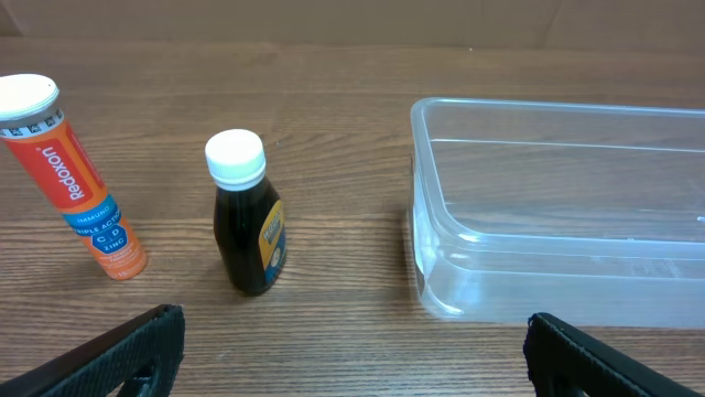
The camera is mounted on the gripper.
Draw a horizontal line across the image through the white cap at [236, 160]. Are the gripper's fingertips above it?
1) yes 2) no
2
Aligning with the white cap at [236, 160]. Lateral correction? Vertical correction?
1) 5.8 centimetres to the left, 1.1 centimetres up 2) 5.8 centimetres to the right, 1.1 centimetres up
1
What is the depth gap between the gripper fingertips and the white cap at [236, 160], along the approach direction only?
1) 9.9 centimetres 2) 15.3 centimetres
1
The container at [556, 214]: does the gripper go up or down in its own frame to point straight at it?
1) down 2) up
1
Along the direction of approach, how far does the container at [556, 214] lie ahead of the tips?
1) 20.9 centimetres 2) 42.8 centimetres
1
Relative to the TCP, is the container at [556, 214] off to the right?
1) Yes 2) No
1
